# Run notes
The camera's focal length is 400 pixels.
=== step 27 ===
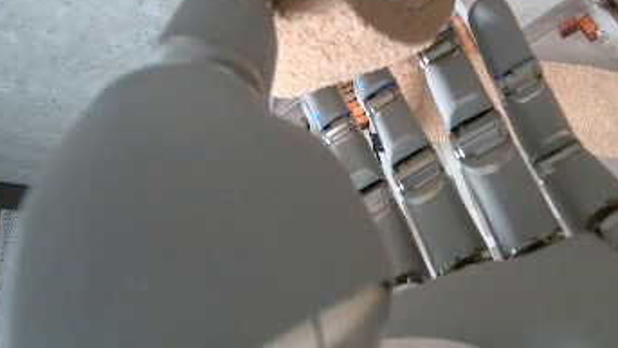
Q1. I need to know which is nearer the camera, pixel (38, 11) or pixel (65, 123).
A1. pixel (38, 11)

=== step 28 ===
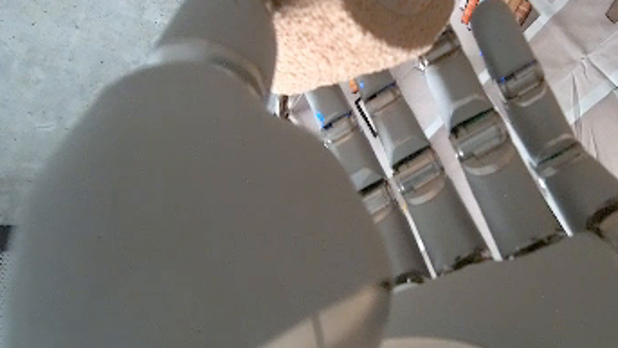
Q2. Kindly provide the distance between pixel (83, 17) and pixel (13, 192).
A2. 572mm

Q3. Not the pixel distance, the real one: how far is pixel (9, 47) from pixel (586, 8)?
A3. 1090mm

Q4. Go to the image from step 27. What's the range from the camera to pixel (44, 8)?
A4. 935mm

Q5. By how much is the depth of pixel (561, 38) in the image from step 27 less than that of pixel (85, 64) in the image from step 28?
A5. 396mm

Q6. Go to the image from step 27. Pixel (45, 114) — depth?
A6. 1200mm

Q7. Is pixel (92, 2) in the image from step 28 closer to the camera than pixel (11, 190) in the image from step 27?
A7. yes

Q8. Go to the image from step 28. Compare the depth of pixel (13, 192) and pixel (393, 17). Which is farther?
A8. pixel (13, 192)

